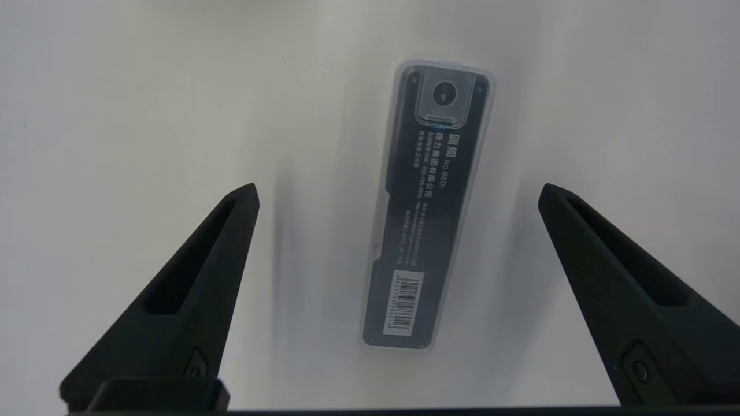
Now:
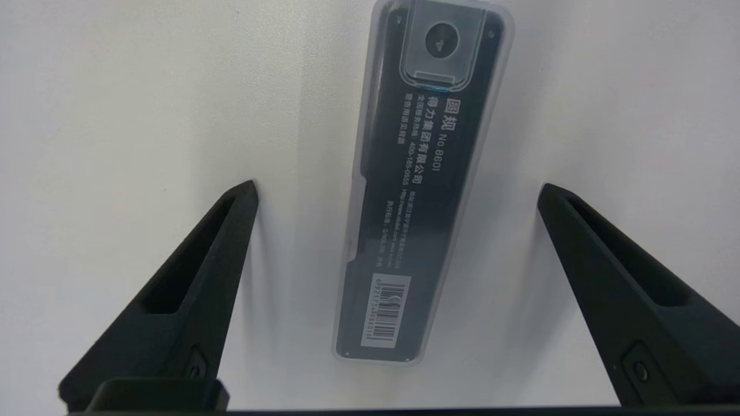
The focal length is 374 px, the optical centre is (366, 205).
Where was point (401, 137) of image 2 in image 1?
[416, 162]
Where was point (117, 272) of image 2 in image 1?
hidden
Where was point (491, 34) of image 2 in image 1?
[480, 89]
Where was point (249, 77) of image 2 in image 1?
[301, 119]
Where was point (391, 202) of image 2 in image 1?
[408, 212]
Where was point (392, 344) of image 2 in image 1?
[409, 332]
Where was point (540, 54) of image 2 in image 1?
[517, 101]
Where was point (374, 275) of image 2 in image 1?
[395, 271]
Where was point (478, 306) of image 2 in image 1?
[480, 303]
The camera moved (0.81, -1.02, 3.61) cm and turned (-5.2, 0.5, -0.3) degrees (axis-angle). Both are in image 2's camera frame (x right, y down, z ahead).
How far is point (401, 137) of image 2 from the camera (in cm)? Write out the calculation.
Match in image 1: (416, 162)
Lens distortion: small
Corrected for the turn = (416, 162) rotated by (5.2, -0.5, 0.3) degrees = (414, 127)
Disparity in x = 414 - 401 = 13 px
Pixels from centre = 414 - 366 = 48 px
Depth = (focal length × move right - pixels from centre × move ahead) / disparity = (374 × 0.81 - 48 × 3.61) / 13 = (302.94 - 173.28) / 13 = 129.66 / 13 = 10.0 cm
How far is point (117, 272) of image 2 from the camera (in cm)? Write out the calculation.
Match in image 1: hidden, so can't triangulate
Depth by eye ≈ 14.8 cm
